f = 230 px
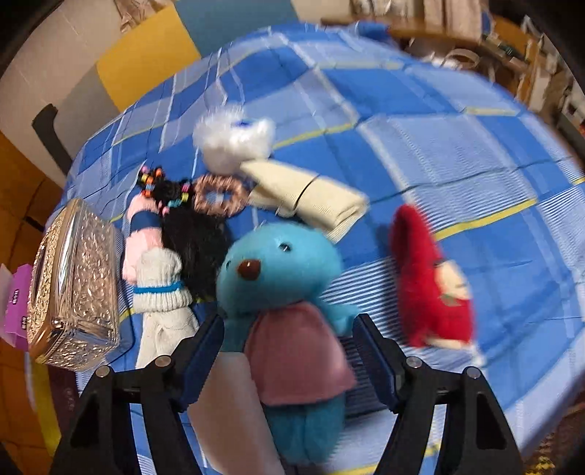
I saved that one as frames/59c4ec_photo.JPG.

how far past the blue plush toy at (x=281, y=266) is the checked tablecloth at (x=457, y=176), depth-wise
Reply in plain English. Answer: 5.2 centimeters.
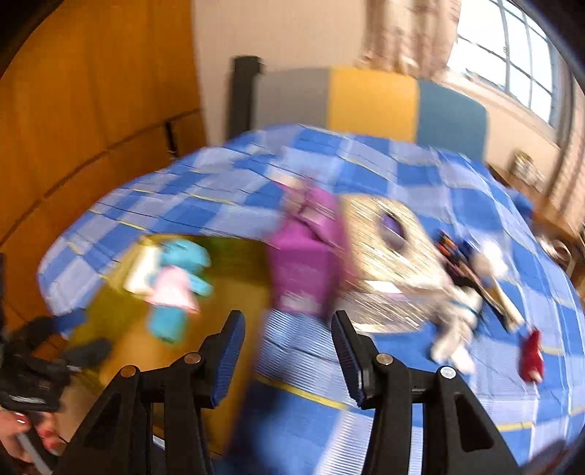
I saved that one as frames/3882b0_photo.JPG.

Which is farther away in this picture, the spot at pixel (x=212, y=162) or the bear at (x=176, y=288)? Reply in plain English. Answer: The spot at pixel (x=212, y=162) is further.
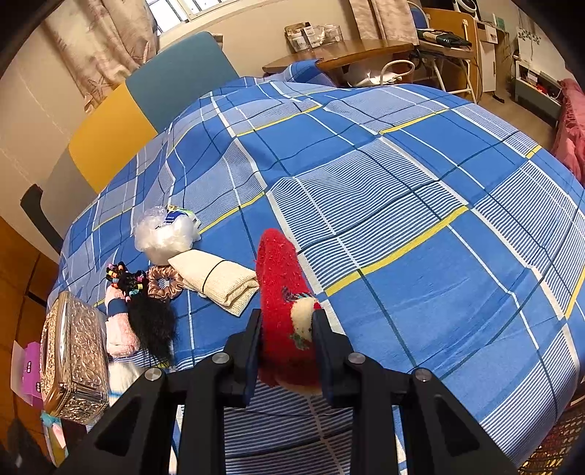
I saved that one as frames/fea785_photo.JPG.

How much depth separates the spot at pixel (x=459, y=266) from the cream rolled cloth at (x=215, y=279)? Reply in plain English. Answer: About 5.3 centimeters further away.
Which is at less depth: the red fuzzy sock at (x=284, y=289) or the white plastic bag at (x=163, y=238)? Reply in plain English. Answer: The red fuzzy sock is in front.
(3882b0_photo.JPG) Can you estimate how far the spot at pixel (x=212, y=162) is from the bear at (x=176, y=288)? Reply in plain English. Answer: About 60.3 centimeters, straight-line.
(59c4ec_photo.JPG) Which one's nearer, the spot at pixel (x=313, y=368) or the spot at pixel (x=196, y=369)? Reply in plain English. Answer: The spot at pixel (x=196, y=369) is nearer.
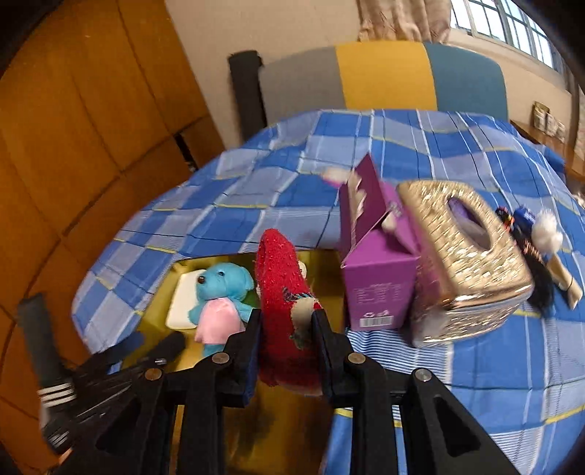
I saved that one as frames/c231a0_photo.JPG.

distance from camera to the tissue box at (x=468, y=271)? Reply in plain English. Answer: Around 13.4 centimeters.
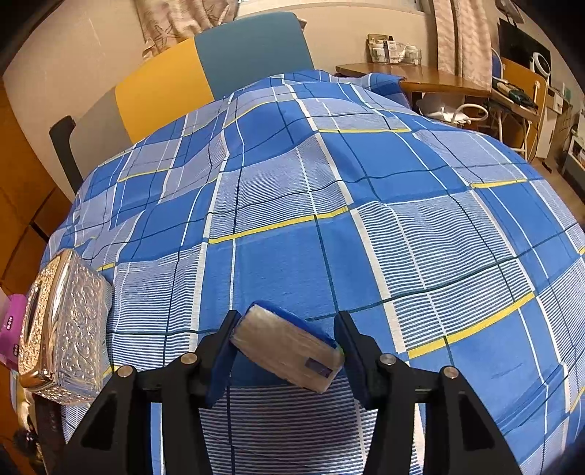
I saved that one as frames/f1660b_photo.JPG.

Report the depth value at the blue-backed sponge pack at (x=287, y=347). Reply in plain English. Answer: Around 9.5 centimeters.
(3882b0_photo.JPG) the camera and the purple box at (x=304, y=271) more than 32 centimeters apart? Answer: no
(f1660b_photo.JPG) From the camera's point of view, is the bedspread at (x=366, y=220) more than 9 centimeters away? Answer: yes
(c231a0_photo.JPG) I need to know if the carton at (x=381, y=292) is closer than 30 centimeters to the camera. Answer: yes
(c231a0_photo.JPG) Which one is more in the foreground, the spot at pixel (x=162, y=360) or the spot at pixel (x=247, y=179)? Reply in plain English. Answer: the spot at pixel (x=162, y=360)
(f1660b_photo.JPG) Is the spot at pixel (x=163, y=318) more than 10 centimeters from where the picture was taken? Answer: yes
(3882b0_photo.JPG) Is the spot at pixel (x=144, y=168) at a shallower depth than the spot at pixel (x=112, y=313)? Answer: no
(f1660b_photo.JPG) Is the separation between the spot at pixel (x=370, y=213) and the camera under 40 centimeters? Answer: yes
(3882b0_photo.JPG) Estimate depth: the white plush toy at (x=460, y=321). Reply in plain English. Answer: 22.1 centimeters.
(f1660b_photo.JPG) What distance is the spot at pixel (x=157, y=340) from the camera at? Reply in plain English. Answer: Estimated at 19.5 centimeters.
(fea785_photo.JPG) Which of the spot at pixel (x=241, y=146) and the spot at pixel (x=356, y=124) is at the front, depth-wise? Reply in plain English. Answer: The spot at pixel (x=356, y=124) is closer.
